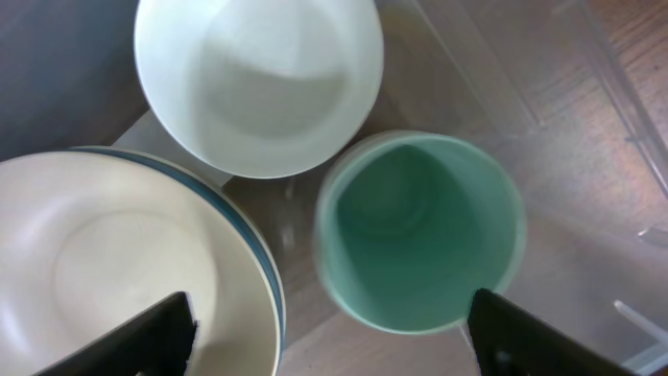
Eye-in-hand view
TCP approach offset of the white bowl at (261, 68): 6 inches
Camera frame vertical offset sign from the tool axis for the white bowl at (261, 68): Up
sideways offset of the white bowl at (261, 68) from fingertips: 2 inches left
